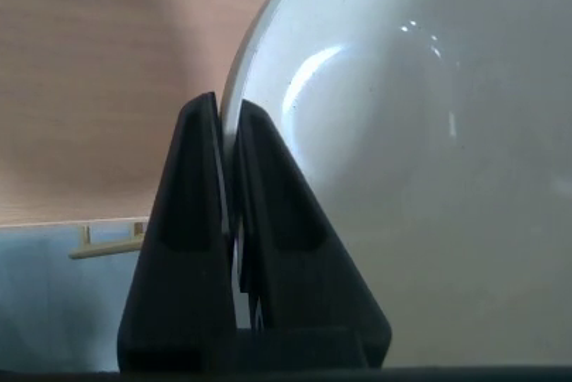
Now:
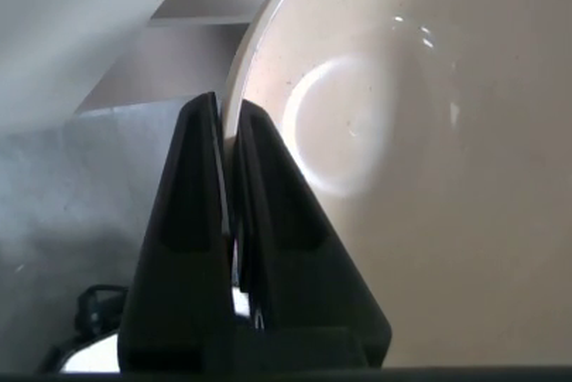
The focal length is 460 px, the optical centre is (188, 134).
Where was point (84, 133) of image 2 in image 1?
[14, 248]
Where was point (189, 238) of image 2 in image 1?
on the gripper
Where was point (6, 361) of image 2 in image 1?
out of view
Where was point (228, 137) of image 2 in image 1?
on the gripper
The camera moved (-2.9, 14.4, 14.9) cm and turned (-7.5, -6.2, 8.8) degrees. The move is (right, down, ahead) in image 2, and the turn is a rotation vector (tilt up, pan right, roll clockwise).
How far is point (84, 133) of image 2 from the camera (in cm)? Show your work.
Match in image 1: (14, 248)
Lens distortion: small
Corrected for the turn = (14, 248) rotated by (7.5, 6.2, -8.8) degrees = (86, 203)
Parallax in y = 203 − 133 = 70 px
Pixels from centre = 203 − 134 = 69 px
Depth = (focal length × move down − pixels from centre × move ahead) / parallax = (460 × 14.4 − 69 × 14.9) / 70 = (6624 − 1028.1) / 70 = 5595.9 / 70 = 79.9 cm
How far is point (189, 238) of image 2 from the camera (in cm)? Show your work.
Match in image 1: it moves with the camera, so can't triangulate
Depth by eye ≈ 7.8 cm
